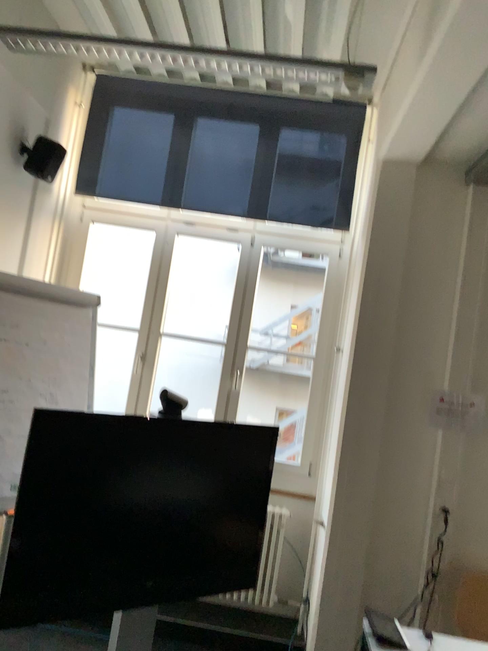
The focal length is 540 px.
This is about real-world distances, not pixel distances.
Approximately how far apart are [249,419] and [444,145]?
2.10 metres

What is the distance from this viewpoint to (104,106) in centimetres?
396

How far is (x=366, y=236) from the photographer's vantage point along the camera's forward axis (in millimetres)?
3287

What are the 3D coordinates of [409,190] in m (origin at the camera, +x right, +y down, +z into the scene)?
(0.98, -0.75, 3.20)

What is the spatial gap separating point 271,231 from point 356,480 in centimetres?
167

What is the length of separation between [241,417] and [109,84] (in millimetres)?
2526

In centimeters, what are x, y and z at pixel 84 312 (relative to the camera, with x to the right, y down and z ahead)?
(-84, -3, 285)

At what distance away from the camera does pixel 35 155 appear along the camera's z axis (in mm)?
2977

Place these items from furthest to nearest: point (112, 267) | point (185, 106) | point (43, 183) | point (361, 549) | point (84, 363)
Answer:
point (112, 267)
point (185, 106)
point (43, 183)
point (361, 549)
point (84, 363)

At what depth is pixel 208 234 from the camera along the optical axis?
3775 millimetres

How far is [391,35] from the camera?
2.78 metres

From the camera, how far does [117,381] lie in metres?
3.69

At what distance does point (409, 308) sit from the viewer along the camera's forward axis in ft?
10.4

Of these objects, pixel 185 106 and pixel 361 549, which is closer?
pixel 361 549

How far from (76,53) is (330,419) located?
2467 mm

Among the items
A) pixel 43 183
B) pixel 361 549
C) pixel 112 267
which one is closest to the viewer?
pixel 361 549

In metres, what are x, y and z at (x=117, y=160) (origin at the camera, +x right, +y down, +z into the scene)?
(-0.91, -1.14, 3.90)

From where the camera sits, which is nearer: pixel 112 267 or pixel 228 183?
pixel 228 183

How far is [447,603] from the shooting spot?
2.91 metres

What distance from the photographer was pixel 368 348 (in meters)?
3.13

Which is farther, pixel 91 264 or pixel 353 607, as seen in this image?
pixel 91 264

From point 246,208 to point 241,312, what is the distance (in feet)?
2.32

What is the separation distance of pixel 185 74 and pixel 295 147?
1460 millimetres
